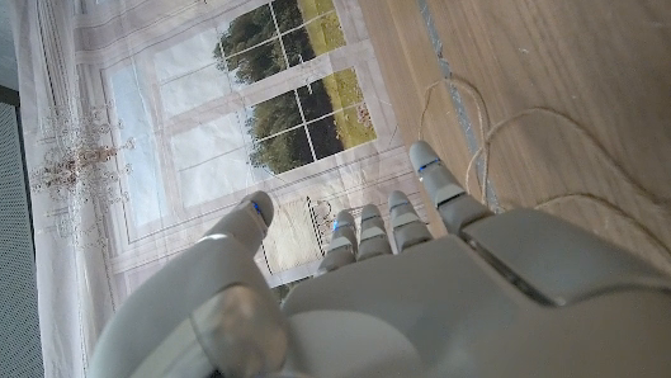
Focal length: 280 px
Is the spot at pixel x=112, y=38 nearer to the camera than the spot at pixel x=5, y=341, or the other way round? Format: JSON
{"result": "spot at pixel x=112, y=38"}
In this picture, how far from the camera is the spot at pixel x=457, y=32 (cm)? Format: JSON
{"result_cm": 24.9}
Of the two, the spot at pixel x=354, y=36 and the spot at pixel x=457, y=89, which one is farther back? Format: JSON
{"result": "spot at pixel x=354, y=36"}
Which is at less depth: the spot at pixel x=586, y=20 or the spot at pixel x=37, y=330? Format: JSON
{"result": "spot at pixel x=586, y=20"}
